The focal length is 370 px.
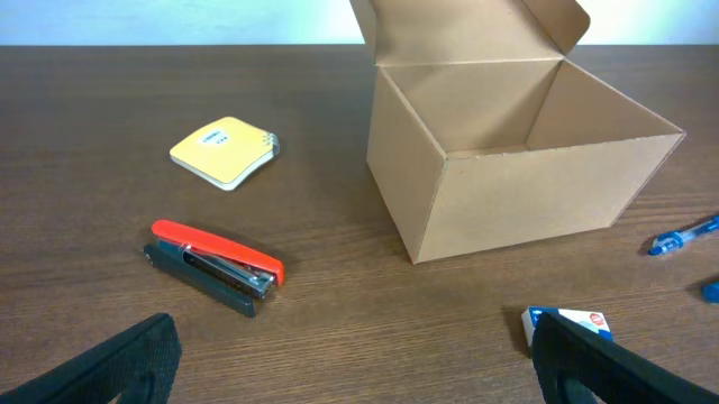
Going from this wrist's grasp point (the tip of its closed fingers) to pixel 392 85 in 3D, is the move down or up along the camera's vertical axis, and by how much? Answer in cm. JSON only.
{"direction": "up", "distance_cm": 12.2}

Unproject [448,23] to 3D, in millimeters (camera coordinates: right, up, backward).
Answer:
(87, 175, -353)

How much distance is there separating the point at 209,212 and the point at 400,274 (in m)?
0.167

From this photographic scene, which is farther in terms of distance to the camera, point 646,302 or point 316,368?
point 646,302

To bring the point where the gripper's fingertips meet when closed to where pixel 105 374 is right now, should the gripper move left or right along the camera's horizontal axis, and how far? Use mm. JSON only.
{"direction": "left", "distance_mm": 47}

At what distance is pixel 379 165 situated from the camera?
330 millimetres

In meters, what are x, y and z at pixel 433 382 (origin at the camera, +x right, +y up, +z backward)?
(0.045, -0.110, -0.222)

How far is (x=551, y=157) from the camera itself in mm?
236

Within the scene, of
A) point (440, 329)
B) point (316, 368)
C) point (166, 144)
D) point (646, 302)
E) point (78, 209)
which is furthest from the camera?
point (166, 144)

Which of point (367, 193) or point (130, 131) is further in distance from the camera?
point (130, 131)

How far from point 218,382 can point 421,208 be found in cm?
16.7

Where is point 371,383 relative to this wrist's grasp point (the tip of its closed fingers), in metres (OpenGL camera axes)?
(0.008, -0.075, -0.123)

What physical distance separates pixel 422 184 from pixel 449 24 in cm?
19.9

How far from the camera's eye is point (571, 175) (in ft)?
0.832

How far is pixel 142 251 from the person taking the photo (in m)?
0.273

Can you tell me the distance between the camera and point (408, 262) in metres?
0.286

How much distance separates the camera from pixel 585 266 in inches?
11.62

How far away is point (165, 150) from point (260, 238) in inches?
6.14

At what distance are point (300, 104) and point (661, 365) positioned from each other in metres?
0.408

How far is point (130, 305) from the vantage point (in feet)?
0.795

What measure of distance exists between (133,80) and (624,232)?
571mm

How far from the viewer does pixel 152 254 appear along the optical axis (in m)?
0.252

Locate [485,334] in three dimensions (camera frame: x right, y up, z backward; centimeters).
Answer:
(8.5, -9.0, -24.6)

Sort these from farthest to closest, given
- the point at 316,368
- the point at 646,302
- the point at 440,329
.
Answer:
the point at 646,302, the point at 440,329, the point at 316,368

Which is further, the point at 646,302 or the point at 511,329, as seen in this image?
the point at 646,302

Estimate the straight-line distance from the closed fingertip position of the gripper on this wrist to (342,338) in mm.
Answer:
153

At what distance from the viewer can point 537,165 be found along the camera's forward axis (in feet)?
0.786
